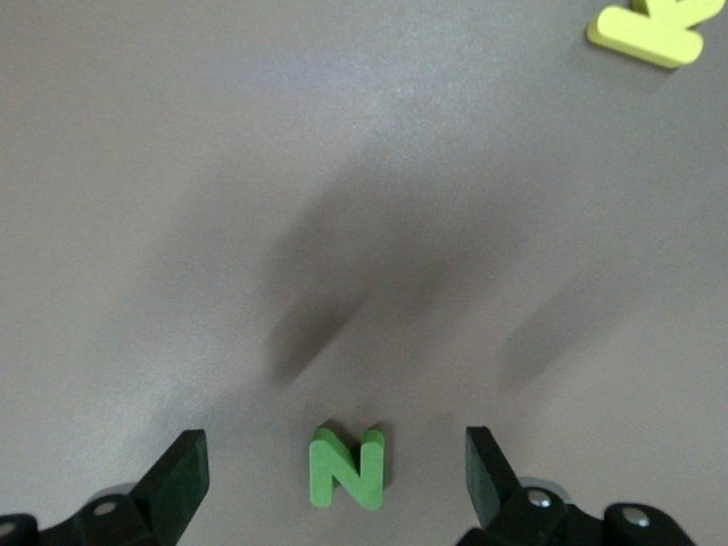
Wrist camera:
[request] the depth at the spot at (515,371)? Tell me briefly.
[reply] Maybe 0.17m.
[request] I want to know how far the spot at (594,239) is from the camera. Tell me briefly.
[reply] 0.15m from the camera.
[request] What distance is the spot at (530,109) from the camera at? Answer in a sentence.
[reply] It's 0.15m away.
